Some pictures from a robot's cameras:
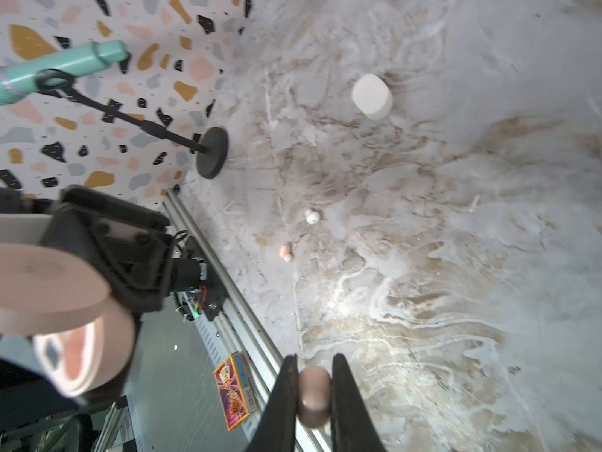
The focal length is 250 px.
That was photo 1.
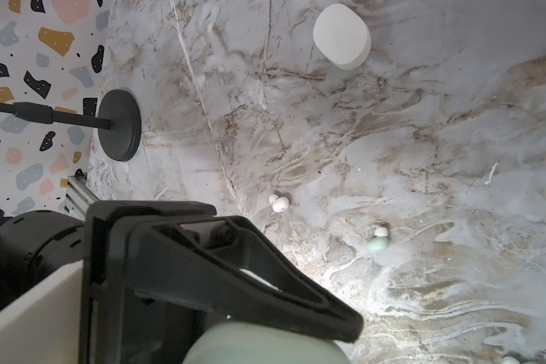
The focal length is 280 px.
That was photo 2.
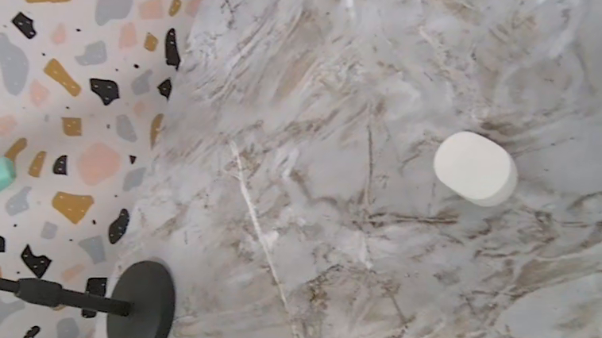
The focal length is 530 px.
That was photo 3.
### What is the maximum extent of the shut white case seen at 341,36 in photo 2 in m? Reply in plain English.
It comes to about 0.062 m.

